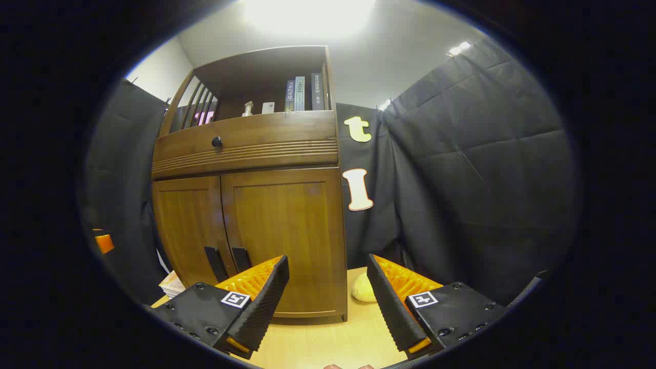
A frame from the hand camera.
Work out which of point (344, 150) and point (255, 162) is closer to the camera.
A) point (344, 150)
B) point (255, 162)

B

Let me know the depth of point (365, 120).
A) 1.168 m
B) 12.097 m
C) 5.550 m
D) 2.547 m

A

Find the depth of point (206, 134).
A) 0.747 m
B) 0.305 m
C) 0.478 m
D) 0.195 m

B

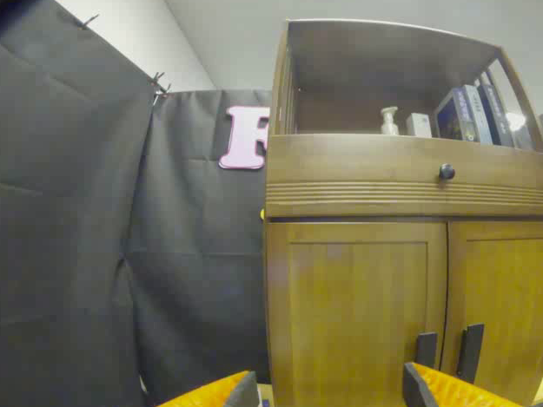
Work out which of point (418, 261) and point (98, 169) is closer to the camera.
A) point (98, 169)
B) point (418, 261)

B

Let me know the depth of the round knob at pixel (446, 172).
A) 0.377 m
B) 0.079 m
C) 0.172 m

A

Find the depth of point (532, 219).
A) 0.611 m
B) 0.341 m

B

